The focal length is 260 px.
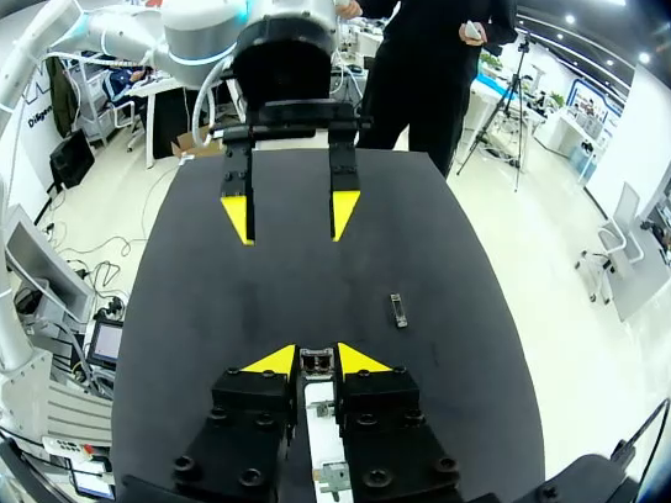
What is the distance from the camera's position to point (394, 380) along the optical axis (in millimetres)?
89

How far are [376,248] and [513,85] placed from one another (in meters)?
2.21

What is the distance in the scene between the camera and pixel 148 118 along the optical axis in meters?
1.57

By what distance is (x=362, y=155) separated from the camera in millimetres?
624

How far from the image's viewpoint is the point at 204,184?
53.2 cm

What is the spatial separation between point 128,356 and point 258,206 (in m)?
0.37

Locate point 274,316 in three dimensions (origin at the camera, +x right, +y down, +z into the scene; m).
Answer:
(-0.088, 0.094, 0.365)

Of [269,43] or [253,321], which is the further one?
[253,321]

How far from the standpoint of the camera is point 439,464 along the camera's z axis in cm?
5.1

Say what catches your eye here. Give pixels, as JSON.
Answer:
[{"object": "small optical module", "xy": [315, 363]}]

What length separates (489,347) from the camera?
345 millimetres

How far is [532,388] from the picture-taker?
0.29 meters

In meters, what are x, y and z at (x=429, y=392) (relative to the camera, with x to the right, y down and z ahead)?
(0.131, 0.193, 0.304)

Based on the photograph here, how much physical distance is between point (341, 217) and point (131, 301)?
40.8cm

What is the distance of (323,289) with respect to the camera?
39.8 centimetres

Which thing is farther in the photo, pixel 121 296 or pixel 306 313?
pixel 121 296

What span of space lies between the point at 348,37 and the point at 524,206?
4.86m

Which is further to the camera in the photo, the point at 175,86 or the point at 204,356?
the point at 175,86
